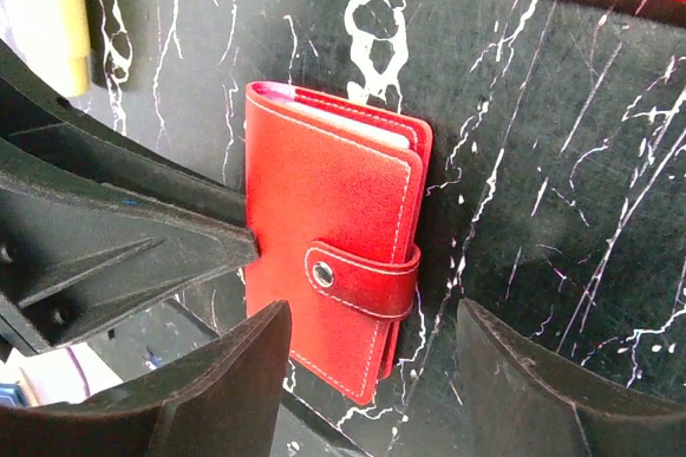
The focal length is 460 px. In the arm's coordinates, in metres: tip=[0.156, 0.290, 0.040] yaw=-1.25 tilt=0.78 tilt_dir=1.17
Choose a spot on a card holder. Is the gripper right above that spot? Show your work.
Card holder: at (335, 167)
Where the gripper would land: (382, 306)
Error right in the picture ≈ -0.018 m
Error up in the picture ≈ 0.044 m
Picture right, in the arm's axes = (cos(yaw), sin(yaw)) = (cos(-1.25), sin(-1.25)) = (0.315, -0.949)
Picture up, in the arm's axes = (-sin(yaw), cos(yaw)) = (0.949, 0.315)
Move = error right × picture right + error up × picture up = -0.018 × (0.315, -0.949) + 0.044 × (0.949, 0.315) = (0.036, 0.031) m
Target = tip + move = (0.156, 0.290) + (0.036, 0.031) = (0.192, 0.321) m
Length of the move = √(0.036² + 0.031²) = 0.048 m
Lined up (within 0.02 m)? 0.048 ≥ 0.02, so no
